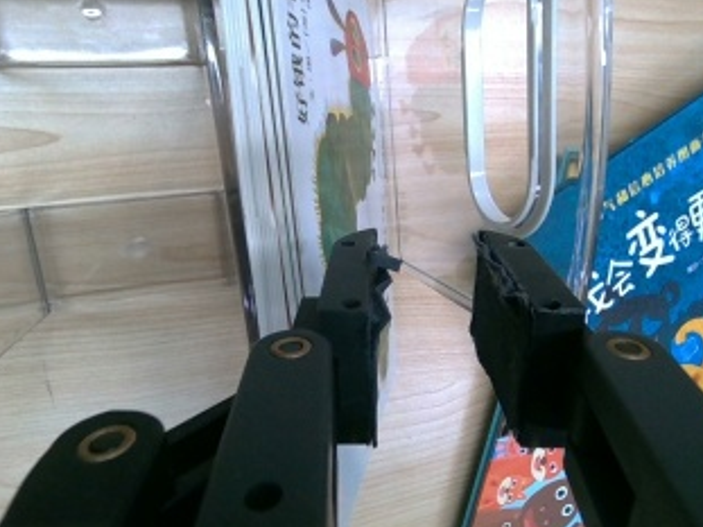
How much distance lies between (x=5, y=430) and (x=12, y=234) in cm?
9.1

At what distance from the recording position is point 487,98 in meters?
0.258

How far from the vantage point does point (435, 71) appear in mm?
247

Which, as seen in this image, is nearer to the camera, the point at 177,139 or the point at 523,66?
the point at 177,139

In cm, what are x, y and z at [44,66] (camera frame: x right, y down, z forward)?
(-12.4, -8.0, 20.5)

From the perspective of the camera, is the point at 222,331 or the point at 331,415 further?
the point at 222,331

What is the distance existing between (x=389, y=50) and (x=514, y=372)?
19.7 cm

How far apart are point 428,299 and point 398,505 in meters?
0.132

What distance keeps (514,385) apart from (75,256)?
0.205m

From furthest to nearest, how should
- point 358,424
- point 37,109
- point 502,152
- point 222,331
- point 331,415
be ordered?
point 502,152 > point 222,331 > point 37,109 > point 358,424 > point 331,415

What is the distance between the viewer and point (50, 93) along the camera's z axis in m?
0.208

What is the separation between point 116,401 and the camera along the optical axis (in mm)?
241

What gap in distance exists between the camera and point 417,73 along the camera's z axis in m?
0.245

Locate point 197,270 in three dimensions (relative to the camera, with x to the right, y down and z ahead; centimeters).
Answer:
(-7.3, 0.3, 23.7)

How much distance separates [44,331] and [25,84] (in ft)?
0.344

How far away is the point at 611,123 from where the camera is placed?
28.1 centimetres

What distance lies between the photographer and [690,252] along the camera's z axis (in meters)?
0.281

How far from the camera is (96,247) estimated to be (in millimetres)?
224

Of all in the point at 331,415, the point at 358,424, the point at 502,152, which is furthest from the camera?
the point at 502,152

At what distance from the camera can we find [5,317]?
0.725ft

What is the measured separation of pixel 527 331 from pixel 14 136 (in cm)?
21.9

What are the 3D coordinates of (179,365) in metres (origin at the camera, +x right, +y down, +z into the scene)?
(-0.084, 0.050, 0.245)

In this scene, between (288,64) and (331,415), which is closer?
(331,415)
